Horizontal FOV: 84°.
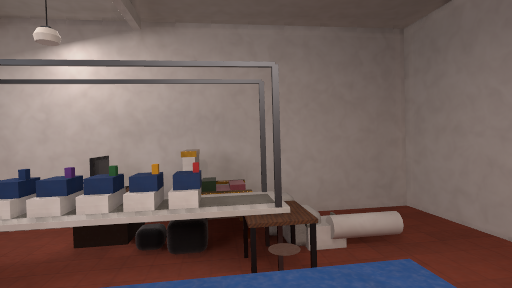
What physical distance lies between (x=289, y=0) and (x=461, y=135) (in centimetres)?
401.5

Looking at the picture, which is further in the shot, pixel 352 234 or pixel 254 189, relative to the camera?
pixel 254 189

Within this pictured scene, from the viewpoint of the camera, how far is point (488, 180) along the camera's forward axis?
4.779 metres

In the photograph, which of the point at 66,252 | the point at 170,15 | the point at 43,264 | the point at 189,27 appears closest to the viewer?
the point at 43,264

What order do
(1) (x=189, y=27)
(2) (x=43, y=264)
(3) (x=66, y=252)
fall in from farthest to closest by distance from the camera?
(1) (x=189, y=27)
(3) (x=66, y=252)
(2) (x=43, y=264)

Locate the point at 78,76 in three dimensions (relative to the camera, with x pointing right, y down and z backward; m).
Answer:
(-3.597, -1.368, -5.808)

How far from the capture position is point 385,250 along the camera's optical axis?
4227 millimetres

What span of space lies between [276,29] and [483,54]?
384.3 centimetres

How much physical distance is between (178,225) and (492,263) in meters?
4.252

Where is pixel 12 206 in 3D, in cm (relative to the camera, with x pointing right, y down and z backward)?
(-282.6, 72.5, -332.6)

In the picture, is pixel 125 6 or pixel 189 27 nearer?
pixel 125 6

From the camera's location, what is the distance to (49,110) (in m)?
5.743

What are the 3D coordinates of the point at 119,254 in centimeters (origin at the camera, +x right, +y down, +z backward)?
(-207.5, 167.9, -435.6)

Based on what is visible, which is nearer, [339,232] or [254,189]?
[339,232]

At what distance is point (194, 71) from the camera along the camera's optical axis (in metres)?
6.126

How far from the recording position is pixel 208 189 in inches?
197.60

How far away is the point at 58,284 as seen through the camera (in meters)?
3.479

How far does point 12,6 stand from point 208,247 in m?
5.521

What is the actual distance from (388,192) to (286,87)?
3467 millimetres

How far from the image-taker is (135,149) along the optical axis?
598.4 cm

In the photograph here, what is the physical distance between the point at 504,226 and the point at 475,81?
7.968 feet

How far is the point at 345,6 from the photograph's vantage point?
217.65 inches

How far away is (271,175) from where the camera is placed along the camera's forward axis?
20.981 ft
